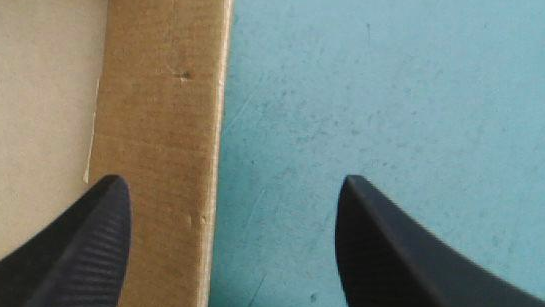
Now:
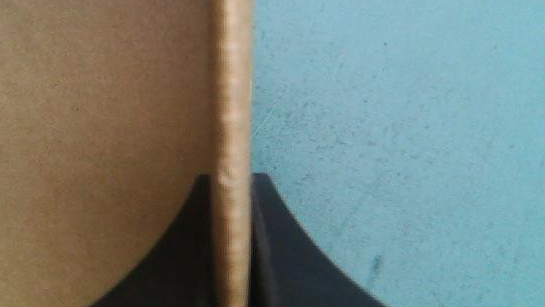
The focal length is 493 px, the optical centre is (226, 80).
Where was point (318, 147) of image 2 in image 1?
[299, 138]
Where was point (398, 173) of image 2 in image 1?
[384, 163]
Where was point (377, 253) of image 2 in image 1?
hidden
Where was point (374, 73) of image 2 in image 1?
[357, 57]
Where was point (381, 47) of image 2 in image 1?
[363, 29]
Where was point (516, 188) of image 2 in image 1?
[509, 174]
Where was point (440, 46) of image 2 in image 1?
[426, 26]
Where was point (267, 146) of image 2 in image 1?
[244, 139]
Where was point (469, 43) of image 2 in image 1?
[457, 22]
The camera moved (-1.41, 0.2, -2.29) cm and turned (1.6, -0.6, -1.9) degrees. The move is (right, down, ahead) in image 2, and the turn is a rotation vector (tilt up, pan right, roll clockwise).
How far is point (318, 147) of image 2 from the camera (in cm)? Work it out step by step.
Match in image 1: (299, 138)
Lens distortion: small
Corrected for the turn = (299, 138) rotated by (-1.6, 0.6, 1.9) degrees = (302, 155)
Disparity in x = 302 - 318 = -16 px
Pixels from centre = 302 - 226 = 76 px
Depth = (focal length * move right - pixels from centre * move ahead) / disparity = (493 * (-1.41) - 76 * (-2.29)) / (-16) = (-695.13 - (-174.04)) / (-16) = -521.09 / (-16) = 32.6 cm
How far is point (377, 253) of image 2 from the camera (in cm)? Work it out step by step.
Match in image 1: hidden, so can't triangulate
Estimated depth ~ 32.3 cm
